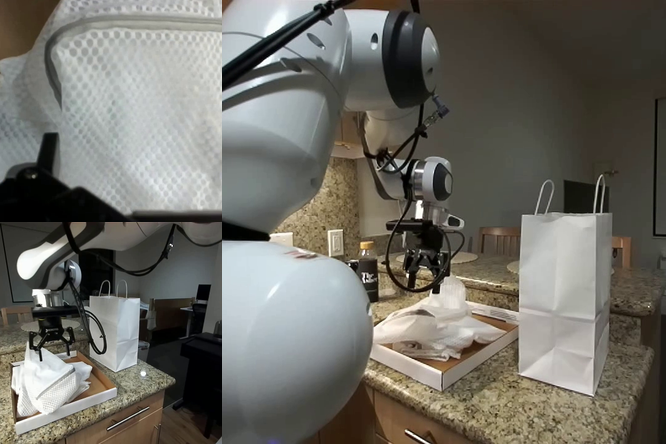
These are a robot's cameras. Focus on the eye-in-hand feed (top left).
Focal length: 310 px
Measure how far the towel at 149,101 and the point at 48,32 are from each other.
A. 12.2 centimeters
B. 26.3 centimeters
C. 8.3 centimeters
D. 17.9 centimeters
C. 8.3 centimeters
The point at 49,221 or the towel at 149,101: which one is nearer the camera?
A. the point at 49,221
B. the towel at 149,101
A. the point at 49,221
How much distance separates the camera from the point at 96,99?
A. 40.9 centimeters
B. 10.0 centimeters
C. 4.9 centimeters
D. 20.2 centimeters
D. 20.2 centimeters
